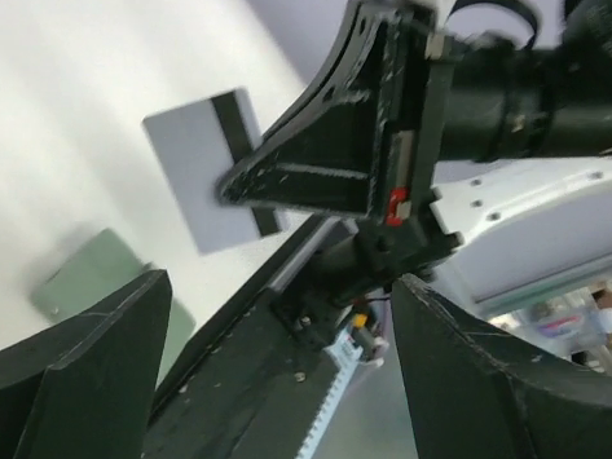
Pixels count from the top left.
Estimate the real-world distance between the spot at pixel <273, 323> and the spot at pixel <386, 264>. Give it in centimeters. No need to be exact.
I'd say 12 centimeters.
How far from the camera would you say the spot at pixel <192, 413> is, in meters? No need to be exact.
Somewhere near 0.37 meters.
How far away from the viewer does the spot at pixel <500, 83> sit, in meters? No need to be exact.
Around 0.23 meters.
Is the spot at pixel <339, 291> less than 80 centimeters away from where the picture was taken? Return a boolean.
true
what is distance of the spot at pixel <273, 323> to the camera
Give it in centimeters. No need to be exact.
About 47 centimeters.
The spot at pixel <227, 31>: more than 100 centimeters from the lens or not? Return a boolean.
false
